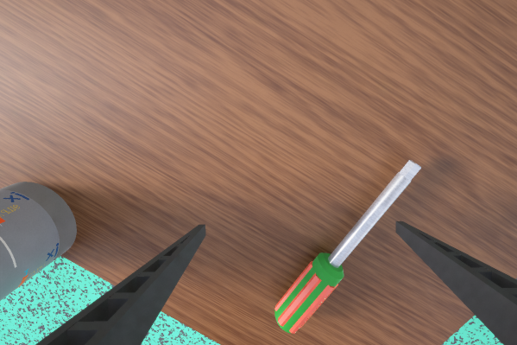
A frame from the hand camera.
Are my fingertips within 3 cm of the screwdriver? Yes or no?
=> No
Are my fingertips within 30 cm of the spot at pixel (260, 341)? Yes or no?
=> Yes
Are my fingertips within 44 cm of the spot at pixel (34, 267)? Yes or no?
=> Yes
